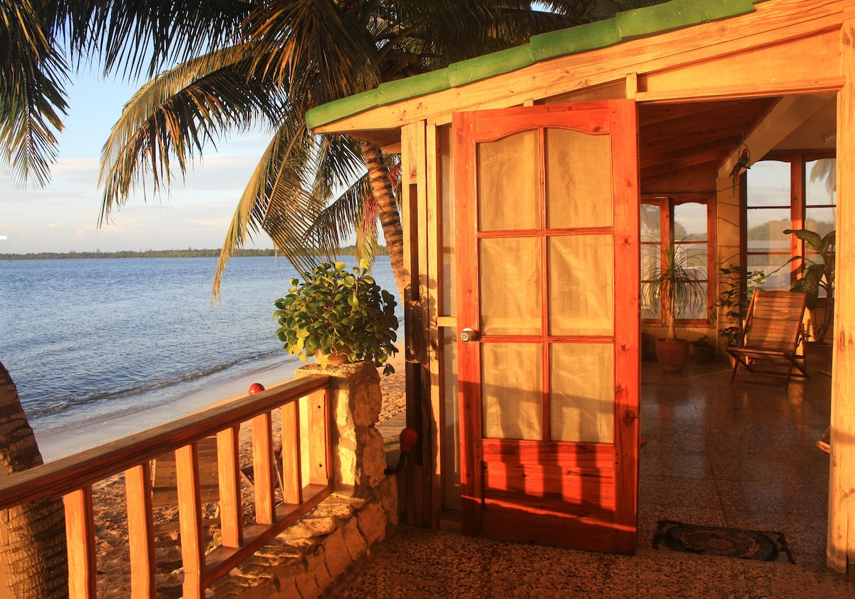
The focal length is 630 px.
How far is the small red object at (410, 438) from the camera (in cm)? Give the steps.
Edges: (408, 427), (408, 453)
Real size: about 13.5 cm
Size in the image = 453 - 427 = 26 px
Depth = focal length * real size / size in the image = 630 * 13.5 / 26 = 327.1 cm
